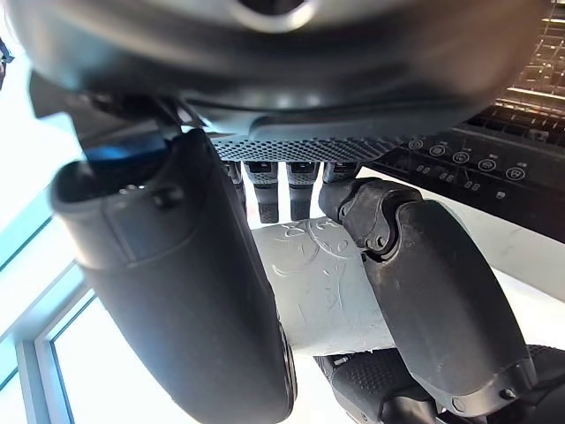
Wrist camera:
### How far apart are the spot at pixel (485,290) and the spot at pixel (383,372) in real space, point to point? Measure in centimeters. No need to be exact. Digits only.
8

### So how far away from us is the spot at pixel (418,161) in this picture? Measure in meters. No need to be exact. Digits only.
0.32

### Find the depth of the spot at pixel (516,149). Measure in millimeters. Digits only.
287

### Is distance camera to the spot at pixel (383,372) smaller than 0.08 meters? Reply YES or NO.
NO

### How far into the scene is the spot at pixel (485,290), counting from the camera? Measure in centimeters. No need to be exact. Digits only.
10

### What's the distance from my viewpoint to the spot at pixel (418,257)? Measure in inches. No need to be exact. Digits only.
4

